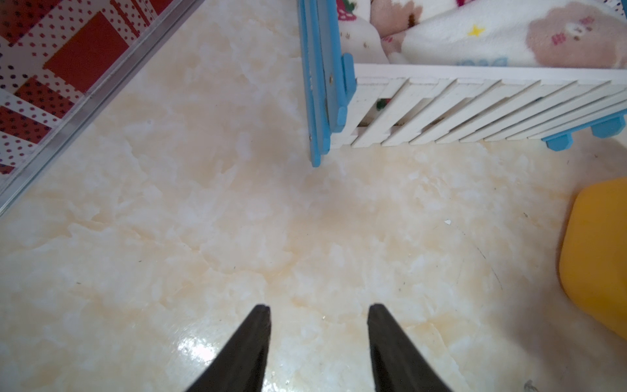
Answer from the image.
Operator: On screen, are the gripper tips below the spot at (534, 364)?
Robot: No.
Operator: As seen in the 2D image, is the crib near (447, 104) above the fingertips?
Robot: Yes.
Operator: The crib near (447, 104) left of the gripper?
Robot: no
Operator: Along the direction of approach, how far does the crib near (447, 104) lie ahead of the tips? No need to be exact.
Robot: 10 centimeters or so.
